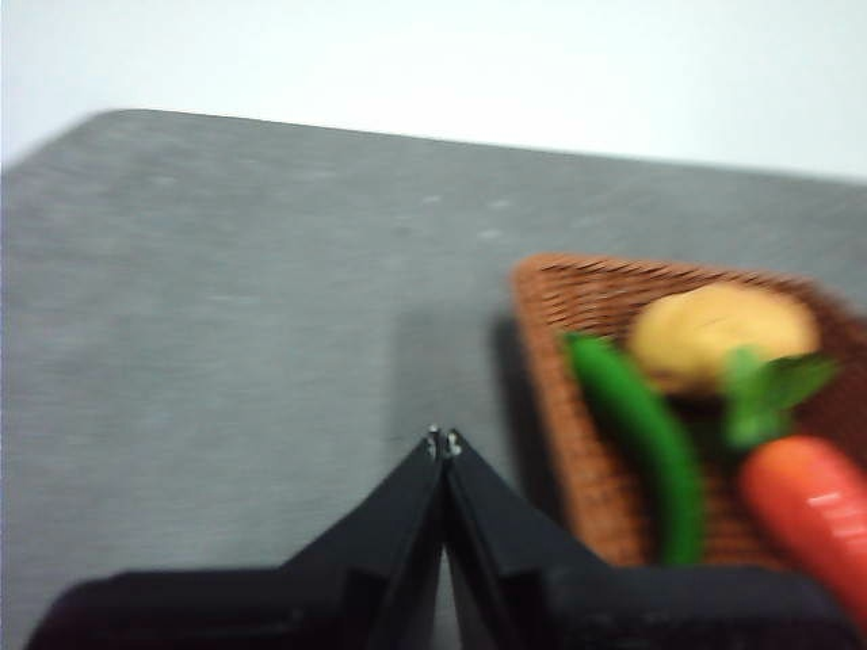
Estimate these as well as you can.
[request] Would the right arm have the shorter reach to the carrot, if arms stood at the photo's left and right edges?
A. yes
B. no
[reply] A.
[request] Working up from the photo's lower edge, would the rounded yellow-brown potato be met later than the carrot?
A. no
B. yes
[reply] B.
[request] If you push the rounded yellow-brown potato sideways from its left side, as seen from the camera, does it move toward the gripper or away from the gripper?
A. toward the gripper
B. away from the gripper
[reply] B.
